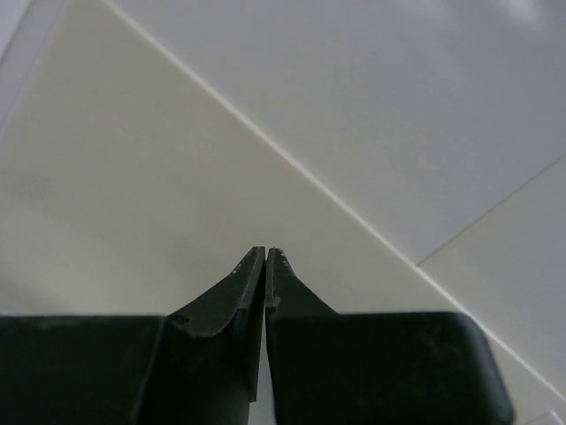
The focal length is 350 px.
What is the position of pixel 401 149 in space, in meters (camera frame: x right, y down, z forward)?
(0.183, -0.099, 0.500)

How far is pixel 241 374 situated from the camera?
0.066 meters

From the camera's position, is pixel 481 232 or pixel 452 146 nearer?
pixel 452 146

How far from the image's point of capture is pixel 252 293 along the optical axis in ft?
0.311

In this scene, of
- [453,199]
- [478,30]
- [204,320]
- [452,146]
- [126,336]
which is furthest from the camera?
[453,199]

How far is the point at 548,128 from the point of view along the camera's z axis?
1.569ft

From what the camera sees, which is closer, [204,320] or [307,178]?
[204,320]

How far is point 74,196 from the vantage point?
0.508m

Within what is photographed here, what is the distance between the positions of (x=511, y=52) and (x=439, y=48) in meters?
0.092

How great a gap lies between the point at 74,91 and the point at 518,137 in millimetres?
608

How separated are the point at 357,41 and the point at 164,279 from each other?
46.3cm

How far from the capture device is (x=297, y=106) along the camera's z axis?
1.539ft

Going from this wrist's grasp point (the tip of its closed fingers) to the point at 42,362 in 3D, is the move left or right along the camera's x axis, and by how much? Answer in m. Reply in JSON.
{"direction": "left", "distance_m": 0.016}

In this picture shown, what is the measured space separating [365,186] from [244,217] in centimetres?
19.0

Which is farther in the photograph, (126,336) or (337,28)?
(337,28)

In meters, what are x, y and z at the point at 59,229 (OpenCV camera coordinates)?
(-0.341, 0.019, 0.538)

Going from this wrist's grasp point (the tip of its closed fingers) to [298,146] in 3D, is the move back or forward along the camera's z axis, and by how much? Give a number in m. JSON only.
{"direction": "forward", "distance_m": 0.344}

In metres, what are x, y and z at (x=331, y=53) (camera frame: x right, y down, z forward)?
(0.071, -0.211, 0.443)

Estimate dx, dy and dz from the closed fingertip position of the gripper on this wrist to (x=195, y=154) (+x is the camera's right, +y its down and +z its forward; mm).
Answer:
(-107, -104, 329)

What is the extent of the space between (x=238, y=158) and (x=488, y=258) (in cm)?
44.7

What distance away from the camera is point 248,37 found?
1.406ft

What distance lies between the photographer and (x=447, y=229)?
557 mm

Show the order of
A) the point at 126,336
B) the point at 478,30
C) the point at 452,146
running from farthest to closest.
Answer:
the point at 452,146, the point at 478,30, the point at 126,336

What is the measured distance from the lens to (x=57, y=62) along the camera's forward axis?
423mm

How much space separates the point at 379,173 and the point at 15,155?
52.3 cm

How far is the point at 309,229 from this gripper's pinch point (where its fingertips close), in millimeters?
390

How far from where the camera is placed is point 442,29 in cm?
42.9
